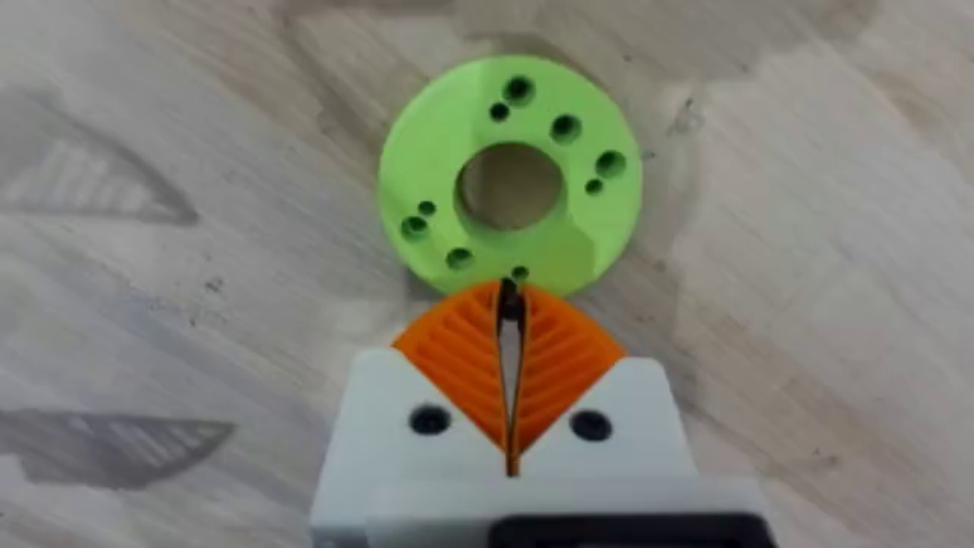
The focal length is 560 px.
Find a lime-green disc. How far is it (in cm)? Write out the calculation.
Pixel: (509, 99)
Edges: (379, 173), (641, 177)
Size in the image = √((641 − 379)² + (177 − 173)²) = 262 px
Actual size ≈ 8.7 cm
Depth = focal length × actual size / size in the image = 560 × 8.7 / 262 = 18.6 cm
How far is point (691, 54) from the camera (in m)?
0.19
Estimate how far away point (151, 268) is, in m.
0.22
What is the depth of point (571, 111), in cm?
17.7
